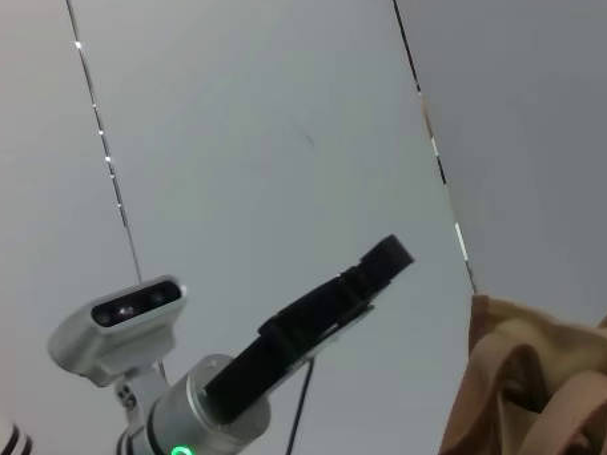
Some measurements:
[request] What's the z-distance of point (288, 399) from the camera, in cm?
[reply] around 93.1 cm
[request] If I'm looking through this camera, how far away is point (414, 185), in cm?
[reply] around 100.4 cm
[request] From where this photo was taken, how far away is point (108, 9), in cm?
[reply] around 92.1 cm
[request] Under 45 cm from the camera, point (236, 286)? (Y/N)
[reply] N
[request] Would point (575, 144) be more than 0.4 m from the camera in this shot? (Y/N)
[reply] Y
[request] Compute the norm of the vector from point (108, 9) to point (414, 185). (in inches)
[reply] around 16.5 in
